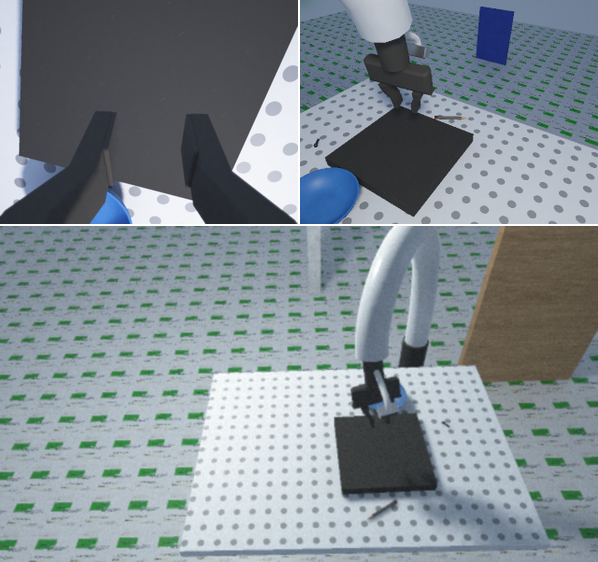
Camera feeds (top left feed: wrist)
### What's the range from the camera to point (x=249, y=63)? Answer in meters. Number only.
0.194

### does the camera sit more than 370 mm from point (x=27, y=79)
No.

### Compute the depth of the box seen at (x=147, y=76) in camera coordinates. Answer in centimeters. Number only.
20.7

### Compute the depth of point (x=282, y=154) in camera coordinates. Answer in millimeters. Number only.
250

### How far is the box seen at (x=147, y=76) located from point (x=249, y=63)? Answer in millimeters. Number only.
96

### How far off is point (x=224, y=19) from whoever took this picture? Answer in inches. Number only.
7.2

